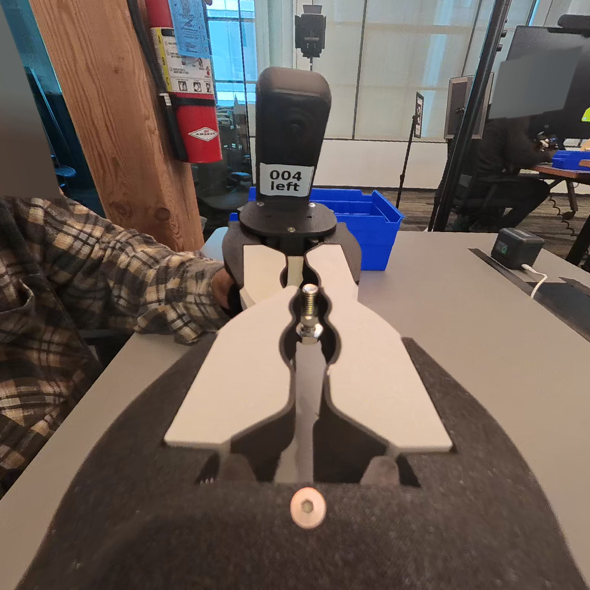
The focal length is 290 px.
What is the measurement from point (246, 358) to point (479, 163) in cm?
266.4

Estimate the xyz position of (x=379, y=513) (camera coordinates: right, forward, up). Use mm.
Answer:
(14, 46, -37)

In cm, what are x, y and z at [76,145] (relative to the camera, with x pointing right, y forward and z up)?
(-224.6, 318.9, 153.0)

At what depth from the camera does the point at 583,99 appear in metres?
3.232

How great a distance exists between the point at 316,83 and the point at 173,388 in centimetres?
18.1

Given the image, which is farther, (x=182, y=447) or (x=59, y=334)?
(x=59, y=334)

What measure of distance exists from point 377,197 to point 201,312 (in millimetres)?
464

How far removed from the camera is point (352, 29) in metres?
4.110

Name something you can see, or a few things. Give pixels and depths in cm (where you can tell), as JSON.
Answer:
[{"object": "thread", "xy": [309, 301]}, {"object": "small black box", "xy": [515, 247], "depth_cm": 51.8}, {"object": "nut", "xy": [308, 332], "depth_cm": 13.5}]

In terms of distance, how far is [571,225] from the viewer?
3.520 metres

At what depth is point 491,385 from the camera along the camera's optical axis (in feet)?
0.937

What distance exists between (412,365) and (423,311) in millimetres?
362

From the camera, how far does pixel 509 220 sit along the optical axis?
2328 mm

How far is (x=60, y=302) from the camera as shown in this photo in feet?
1.182

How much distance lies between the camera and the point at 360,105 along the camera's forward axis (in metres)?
4.528

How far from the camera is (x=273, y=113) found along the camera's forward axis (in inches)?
7.04

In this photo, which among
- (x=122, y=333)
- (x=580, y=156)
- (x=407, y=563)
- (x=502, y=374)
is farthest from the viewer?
(x=580, y=156)

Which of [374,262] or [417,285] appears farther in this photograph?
[374,262]
